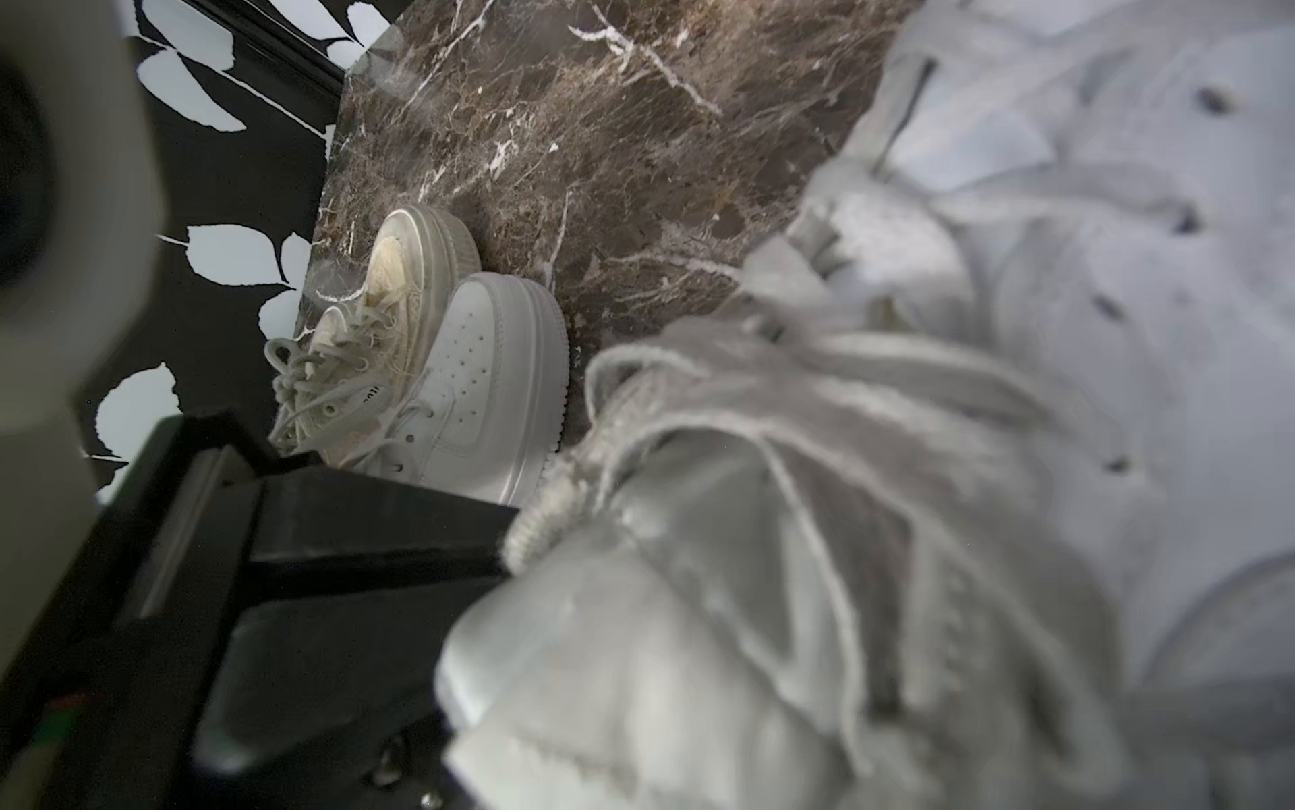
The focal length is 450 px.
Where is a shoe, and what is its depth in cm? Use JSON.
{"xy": [469, 440], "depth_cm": 21.7}
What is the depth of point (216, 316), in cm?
56.2
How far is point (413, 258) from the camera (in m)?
0.300
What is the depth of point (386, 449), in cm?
20.5
